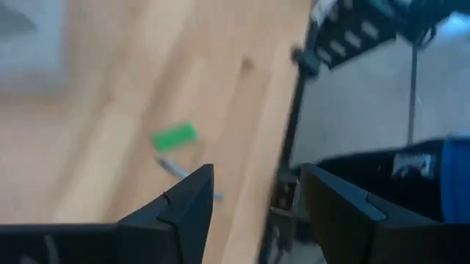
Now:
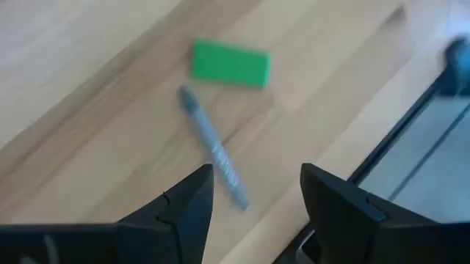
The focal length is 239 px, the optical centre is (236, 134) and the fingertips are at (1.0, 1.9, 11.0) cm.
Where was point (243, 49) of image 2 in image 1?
[177, 125]
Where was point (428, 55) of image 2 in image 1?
[281, 67]
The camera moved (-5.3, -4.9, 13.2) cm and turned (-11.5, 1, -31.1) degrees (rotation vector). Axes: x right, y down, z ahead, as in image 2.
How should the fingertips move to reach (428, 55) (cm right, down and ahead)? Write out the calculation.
Match in image 1: (281, 67)
Lens distortion: small
Without the rotation = (281, 67) rotated by (11.5, -1, 31.1) degrees = (323, 50)
Parallax in x = 323 - 428 = -105 px
Pixels from centre = 323 - 236 = 87 px
Depth = (focal length × move right - pixels from centre × move ahead) / parallax = (239 × (-5.3) - 87 × 13.2) / (-105) = (-1266.7 - 1148.4) / (-105) = -2415.1 / (-105) = 23.0 cm
Right of the camera ≈ 18.8 cm
Down from the camera ≈ -7.7 cm
Offset = (right, down, depth) - fingertips = (18.8, -7.7, 23.0) - (1.0, 1.9, 11.0) = (17.8, -9.6, 12.0) cm
Between the fingers? no
